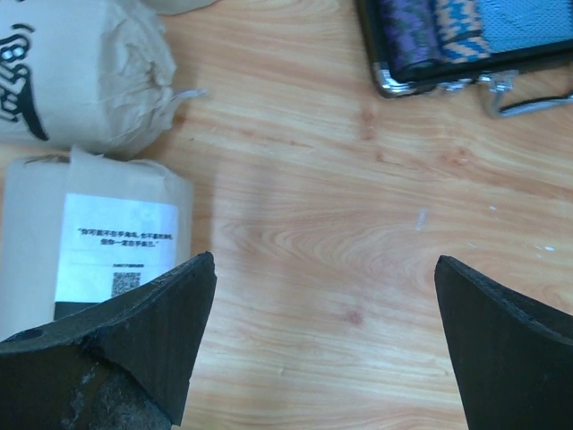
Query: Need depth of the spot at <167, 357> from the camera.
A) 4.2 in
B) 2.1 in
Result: A
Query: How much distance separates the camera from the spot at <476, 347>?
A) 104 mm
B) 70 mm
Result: A
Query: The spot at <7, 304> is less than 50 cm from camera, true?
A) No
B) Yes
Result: B
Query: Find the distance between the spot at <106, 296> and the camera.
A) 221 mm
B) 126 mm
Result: A
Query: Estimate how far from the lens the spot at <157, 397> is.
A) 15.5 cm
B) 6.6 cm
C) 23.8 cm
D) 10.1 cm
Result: D
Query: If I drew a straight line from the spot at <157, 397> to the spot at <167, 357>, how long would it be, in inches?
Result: 0.4 in
